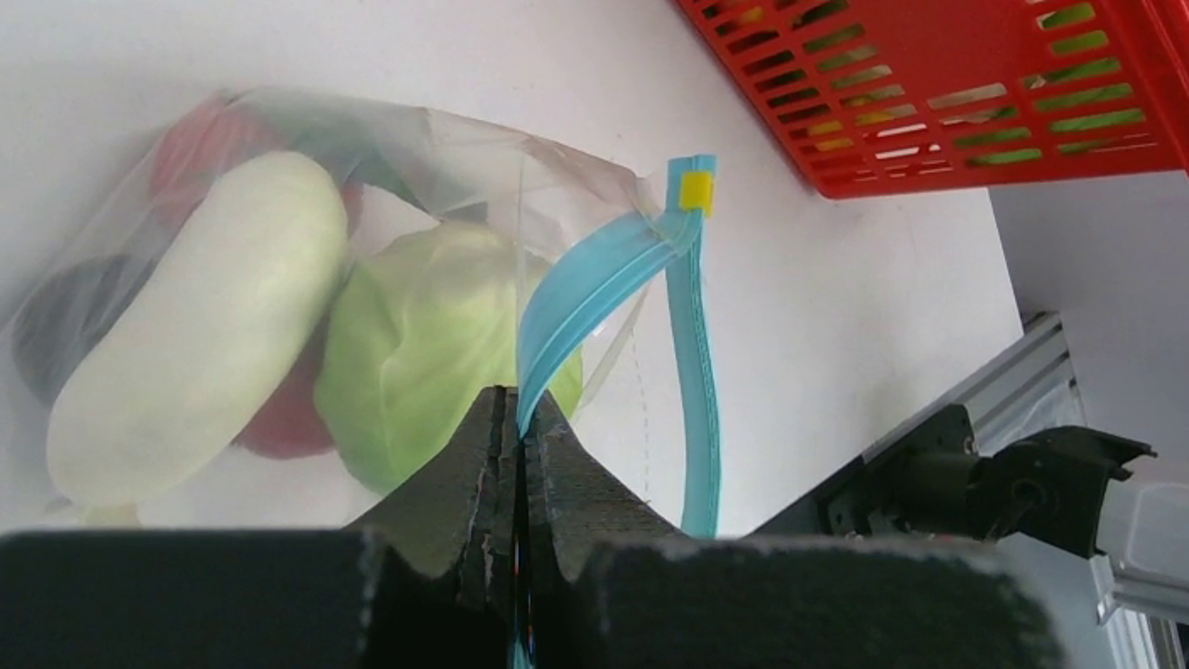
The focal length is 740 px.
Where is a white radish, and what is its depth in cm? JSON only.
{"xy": [179, 374], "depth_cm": 22.3}
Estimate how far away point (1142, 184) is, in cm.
64.2
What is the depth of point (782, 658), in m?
0.030
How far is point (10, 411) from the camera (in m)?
0.289
